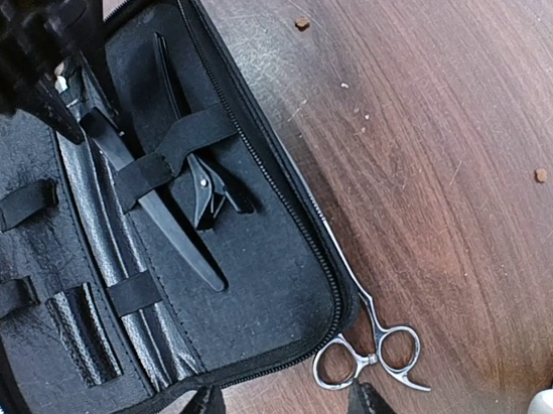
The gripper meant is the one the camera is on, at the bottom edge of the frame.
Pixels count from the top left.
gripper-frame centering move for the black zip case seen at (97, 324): 9.9 centimeters left and 2.9 centimeters down
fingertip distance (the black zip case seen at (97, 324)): 11.9 centimeters
